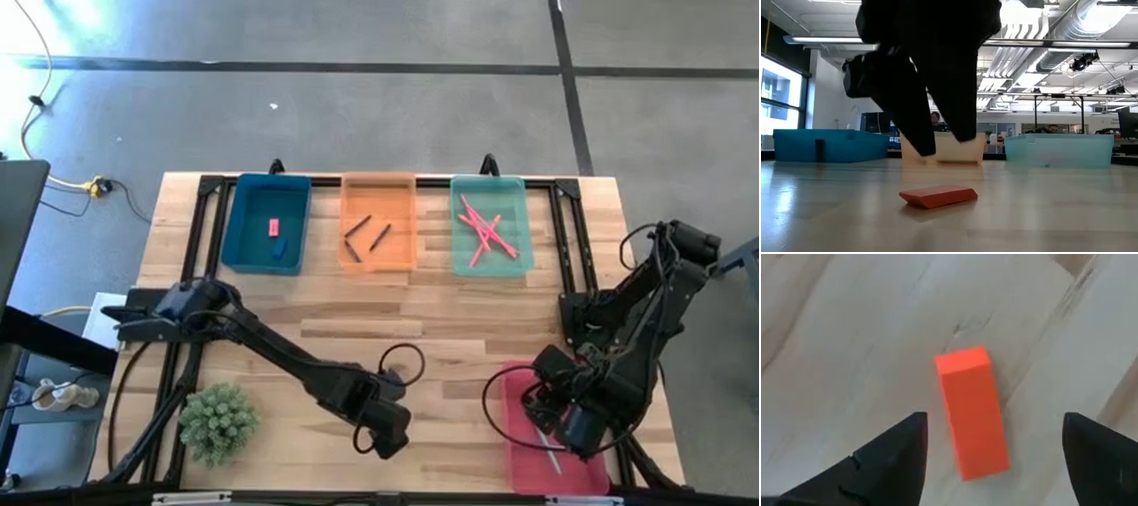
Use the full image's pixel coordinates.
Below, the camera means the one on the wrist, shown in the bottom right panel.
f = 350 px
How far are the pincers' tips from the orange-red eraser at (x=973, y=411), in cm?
roughly 2.6 centimetres
